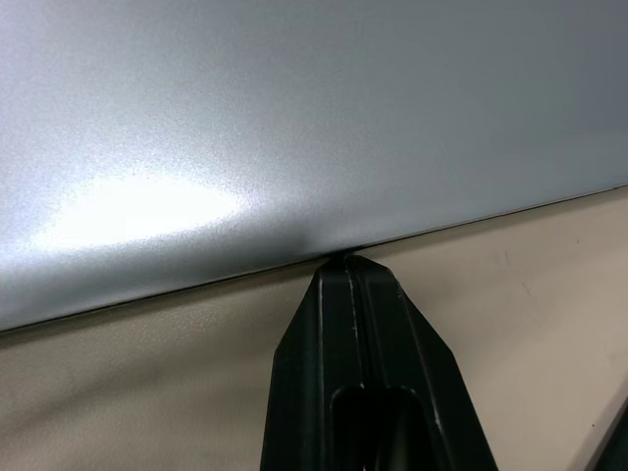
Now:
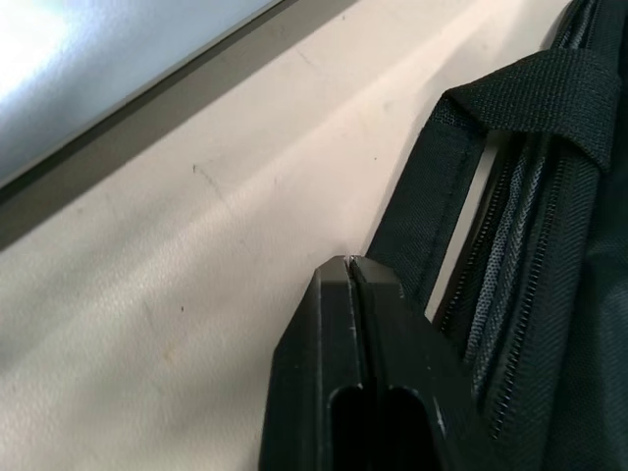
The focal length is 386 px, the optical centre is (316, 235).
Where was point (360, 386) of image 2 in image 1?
on the gripper
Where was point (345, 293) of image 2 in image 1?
on the gripper
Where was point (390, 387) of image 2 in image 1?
on the gripper
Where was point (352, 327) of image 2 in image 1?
on the gripper
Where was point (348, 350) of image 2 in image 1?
on the gripper
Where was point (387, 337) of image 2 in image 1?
on the gripper
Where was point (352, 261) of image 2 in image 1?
on the gripper
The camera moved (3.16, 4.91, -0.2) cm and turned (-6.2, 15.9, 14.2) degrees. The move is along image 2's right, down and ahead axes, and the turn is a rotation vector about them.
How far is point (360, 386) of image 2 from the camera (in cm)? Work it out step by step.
Match in image 1: it moves with the camera, so can't triangulate
Depth: about 5.8 cm
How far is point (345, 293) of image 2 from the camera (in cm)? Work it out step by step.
Match in image 1: it moves with the camera, so can't triangulate
Depth: about 7.4 cm
